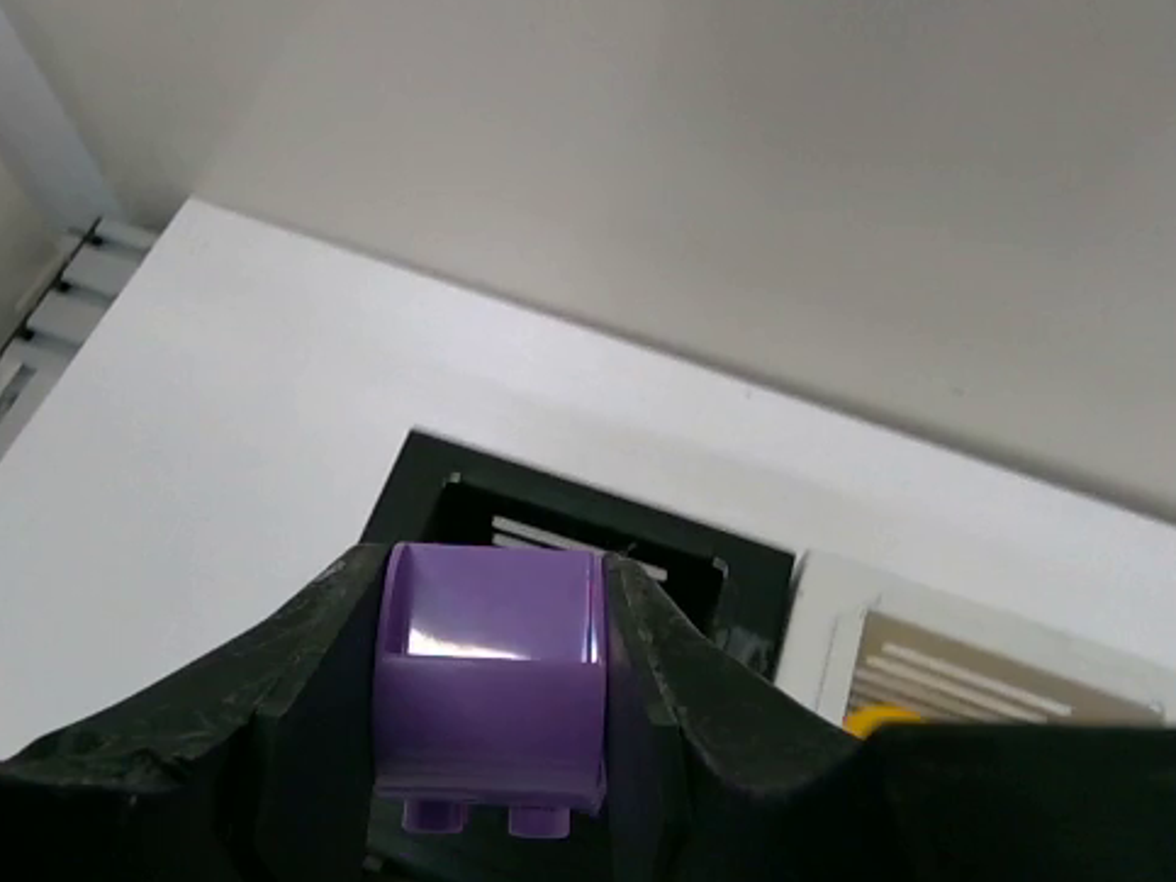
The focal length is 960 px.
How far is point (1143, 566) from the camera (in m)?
0.383
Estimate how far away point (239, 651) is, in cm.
10.1
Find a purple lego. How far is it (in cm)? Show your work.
Pixel: (490, 668)
Edge pixels: (486, 801), (493, 548)
Apparent size = √((493 - 486)² + (801 - 548)²) = 253 px
Real size ≈ 3.6 cm
Distance from the camera = focal length · real size / apparent size = 960 · 3.6 / 253 = 13.7 cm
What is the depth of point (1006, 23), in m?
0.248
